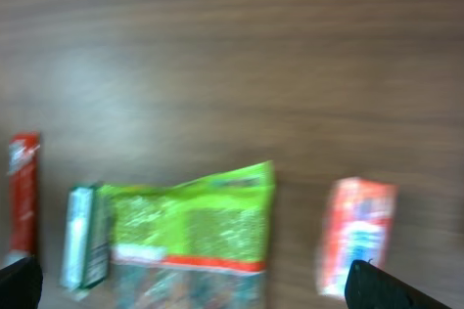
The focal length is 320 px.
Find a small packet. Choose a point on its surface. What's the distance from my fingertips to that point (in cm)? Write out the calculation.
Where the fingertips would meet: pixel (193, 275), depth ≈ 9.5 cm
Small packet: pixel (358, 221), depth ≈ 19.0 cm
Ahead = object depth - fingertip depth = 19.0 - 9.5 = 9.5 cm
Right of the fingertips ≈ 9.9 cm
Down from the fingertips ≈ 0.3 cm
Straight-line distance = √(ahead² + right² + down²) = √(9.5² + 9.9² + 0.3²) = 13.7 cm
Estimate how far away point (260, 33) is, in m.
0.266
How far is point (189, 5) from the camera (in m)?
0.286
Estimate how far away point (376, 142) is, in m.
0.236
